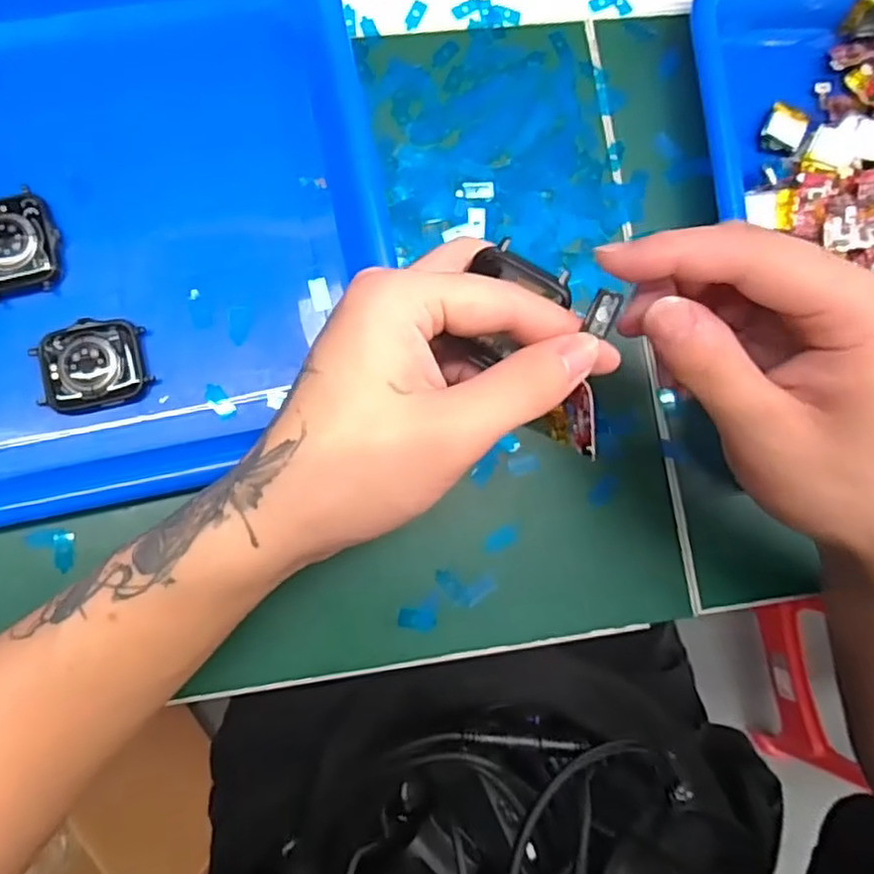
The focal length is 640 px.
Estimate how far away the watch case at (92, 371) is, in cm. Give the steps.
Endpoints: (32, 355), (142, 328)
True span ≈ 5.0 cm
Apparent span = √((142 - 32)² + (355 - 328)²) = 113 px
Depth = focal length × true span / apparent span = 640 × 5.0 / 113 = 28.3 cm
